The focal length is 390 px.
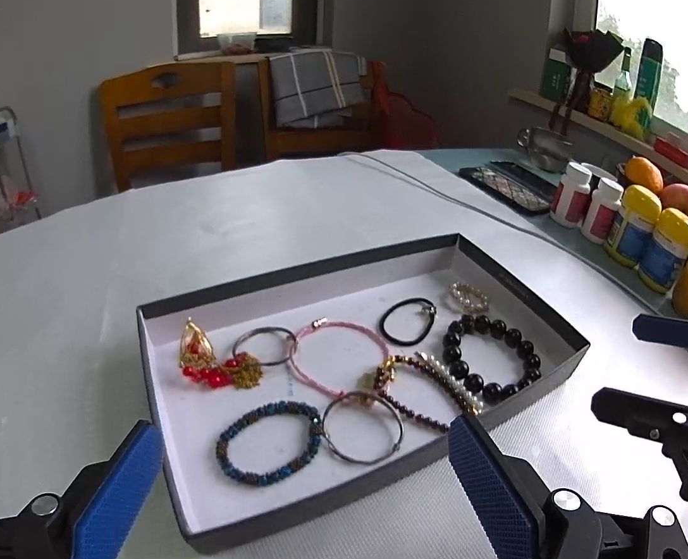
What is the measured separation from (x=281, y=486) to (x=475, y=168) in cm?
60.3

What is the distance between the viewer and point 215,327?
0.279 m

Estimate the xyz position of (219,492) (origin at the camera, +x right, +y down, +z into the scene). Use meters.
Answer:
(-0.066, 0.115, 0.181)

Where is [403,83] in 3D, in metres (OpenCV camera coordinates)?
(0.231, -0.721, 1.297)

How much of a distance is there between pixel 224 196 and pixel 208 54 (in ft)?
2.938

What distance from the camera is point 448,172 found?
2.045 ft

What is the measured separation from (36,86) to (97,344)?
1069mm

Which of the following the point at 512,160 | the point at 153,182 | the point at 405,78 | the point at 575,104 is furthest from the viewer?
the point at 405,78

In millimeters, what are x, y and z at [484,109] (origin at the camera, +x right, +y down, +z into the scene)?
(453, -544, 1103)

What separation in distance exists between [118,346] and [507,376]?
29.9cm

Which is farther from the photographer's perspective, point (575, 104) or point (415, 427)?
point (575, 104)

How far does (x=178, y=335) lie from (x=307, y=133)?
102.5cm

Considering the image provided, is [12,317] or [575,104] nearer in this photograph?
[12,317]

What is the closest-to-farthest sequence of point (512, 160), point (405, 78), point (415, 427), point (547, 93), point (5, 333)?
1. point (415, 427)
2. point (5, 333)
3. point (512, 160)
4. point (547, 93)
5. point (405, 78)

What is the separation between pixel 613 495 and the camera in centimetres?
18.8

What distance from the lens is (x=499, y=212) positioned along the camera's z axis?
1.699 ft

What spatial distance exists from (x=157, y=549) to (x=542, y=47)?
1252 millimetres

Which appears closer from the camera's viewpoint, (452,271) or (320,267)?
(320,267)

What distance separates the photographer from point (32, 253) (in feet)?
1.177

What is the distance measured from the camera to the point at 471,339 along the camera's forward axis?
298mm

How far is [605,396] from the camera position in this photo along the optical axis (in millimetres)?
145

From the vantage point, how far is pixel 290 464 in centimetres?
19.6

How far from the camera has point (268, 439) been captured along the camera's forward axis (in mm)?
212
